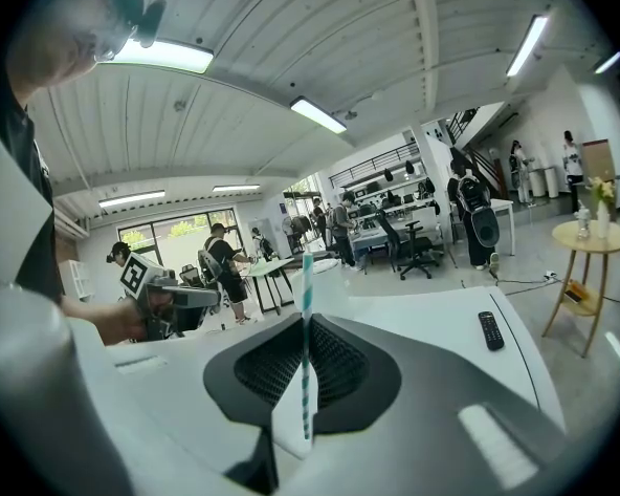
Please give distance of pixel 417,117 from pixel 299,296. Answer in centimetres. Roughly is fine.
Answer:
Approximately 400 centimetres.
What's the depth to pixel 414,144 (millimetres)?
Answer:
Looks like 6320 millimetres.
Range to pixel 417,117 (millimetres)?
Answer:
Looks like 2288 millimetres.
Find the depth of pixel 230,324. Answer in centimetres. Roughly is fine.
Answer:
Looks like 252 centimetres.
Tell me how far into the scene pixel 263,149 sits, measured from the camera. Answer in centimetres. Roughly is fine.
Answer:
Around 274 centimetres.
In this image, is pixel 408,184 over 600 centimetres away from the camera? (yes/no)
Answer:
No
